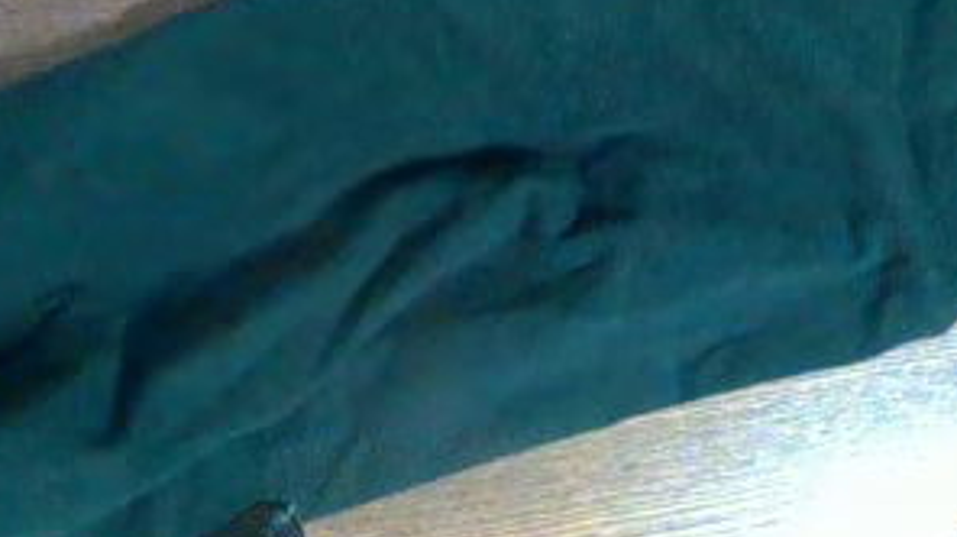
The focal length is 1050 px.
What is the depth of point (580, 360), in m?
0.28
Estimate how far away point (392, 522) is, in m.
0.29
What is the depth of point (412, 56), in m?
0.28
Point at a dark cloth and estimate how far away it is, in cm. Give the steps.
Location: (625, 150)
Opposite edges: (158, 26), (377, 495)
Size in pixels = √((377 - 158)² + (495 - 26)²) = 518 px
Actual size ≈ 13.7 cm
Distance = focal length × actual size / size in pixels = 1050 × 13.7 / 518 = 27.8 cm
